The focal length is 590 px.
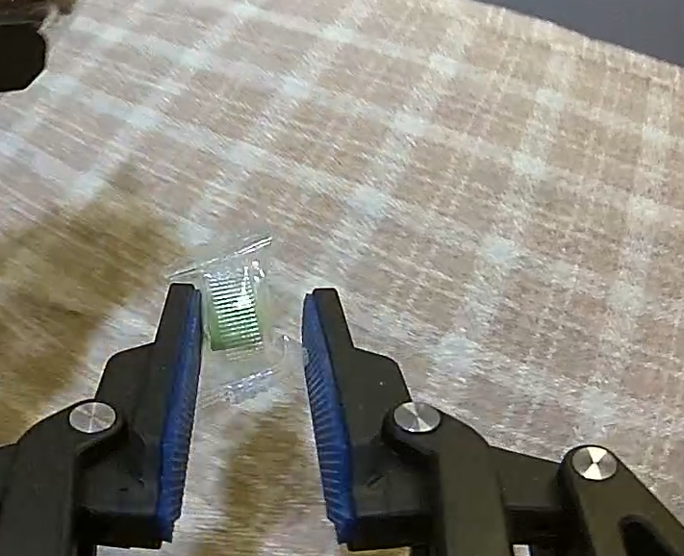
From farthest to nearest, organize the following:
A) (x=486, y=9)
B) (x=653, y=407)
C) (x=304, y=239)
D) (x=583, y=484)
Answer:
(x=486, y=9) → (x=304, y=239) → (x=653, y=407) → (x=583, y=484)

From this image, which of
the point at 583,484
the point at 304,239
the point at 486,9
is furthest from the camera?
the point at 486,9

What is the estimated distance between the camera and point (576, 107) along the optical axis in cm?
22.3

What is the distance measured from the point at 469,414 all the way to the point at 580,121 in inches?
4.93

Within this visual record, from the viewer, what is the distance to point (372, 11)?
252 mm

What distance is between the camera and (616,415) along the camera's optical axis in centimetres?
16.6

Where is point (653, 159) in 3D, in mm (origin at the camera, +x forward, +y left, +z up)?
(209, -125, 40)

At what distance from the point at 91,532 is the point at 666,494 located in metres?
0.159

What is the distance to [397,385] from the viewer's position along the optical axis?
3.81 inches

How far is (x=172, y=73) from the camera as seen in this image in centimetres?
23.5

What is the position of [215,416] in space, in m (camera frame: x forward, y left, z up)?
(0.168, 0.035, -0.041)

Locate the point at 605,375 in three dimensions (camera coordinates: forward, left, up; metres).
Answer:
(0.172, -0.083, -0.033)

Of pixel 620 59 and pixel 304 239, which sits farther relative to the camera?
pixel 620 59

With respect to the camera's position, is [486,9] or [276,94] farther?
[486,9]

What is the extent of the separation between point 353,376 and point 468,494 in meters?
0.031

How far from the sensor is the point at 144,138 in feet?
0.715

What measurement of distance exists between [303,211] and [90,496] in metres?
0.144

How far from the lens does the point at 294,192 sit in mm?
205

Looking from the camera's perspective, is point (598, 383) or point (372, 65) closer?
point (598, 383)

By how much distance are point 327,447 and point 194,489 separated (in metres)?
0.086

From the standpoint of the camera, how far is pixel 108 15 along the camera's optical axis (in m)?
0.256

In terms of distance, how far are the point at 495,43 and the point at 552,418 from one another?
16.1 centimetres

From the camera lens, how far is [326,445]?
0.089 m
